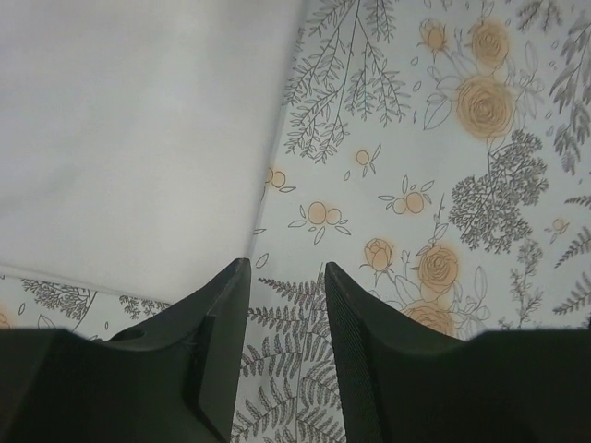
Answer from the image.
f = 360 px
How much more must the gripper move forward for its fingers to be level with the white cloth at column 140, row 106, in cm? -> Approximately 9.0 cm
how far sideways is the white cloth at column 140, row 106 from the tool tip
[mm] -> Left 78 mm
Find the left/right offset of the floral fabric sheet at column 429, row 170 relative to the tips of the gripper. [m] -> Right 0.087 m
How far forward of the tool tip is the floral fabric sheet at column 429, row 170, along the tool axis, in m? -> Approximately 0.085 m
